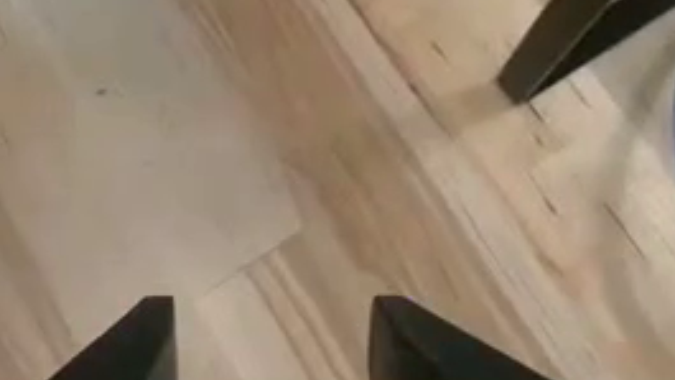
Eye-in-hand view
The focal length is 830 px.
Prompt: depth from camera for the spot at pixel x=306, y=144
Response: 9.9 in

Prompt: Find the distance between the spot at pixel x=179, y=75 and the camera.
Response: 10.0 in

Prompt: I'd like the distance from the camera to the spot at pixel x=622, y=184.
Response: 9.9 in

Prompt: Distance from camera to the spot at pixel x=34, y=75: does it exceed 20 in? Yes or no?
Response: No

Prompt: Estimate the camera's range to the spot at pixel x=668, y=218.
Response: 9.8 in

